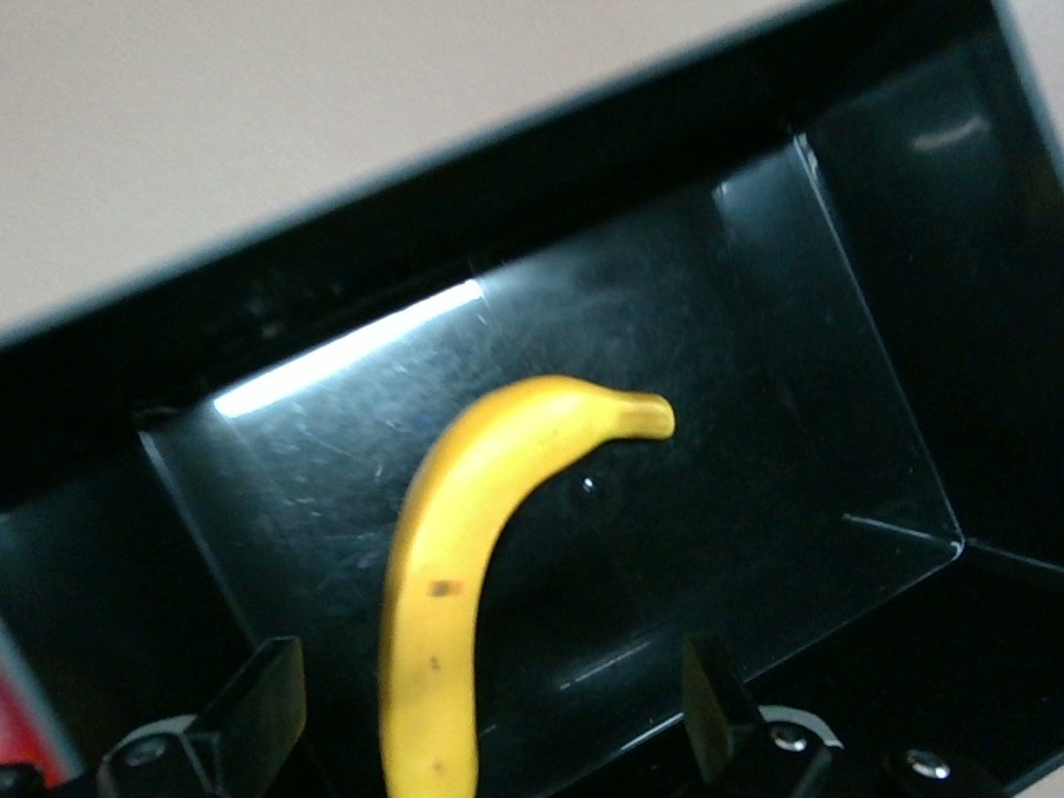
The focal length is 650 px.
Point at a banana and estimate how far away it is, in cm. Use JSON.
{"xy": [458, 566], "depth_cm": 22.7}
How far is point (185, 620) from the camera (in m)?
0.221
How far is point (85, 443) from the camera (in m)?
0.214
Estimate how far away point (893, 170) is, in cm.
24.9
